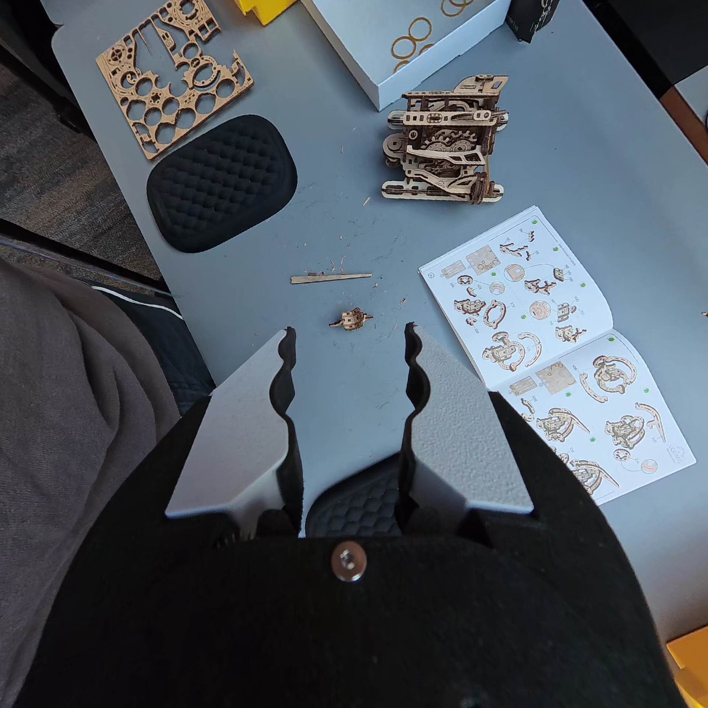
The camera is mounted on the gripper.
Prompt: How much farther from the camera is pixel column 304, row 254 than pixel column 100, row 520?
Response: approximately 0.295 metres

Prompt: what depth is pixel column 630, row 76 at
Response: approximately 0.317 metres

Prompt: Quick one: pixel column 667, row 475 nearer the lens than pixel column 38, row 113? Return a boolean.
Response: true

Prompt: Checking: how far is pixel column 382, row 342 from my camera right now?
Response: approximately 0.338 metres

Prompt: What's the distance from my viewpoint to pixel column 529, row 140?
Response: approximately 0.328 metres

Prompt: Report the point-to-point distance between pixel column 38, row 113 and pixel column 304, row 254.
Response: approximately 1.885 metres

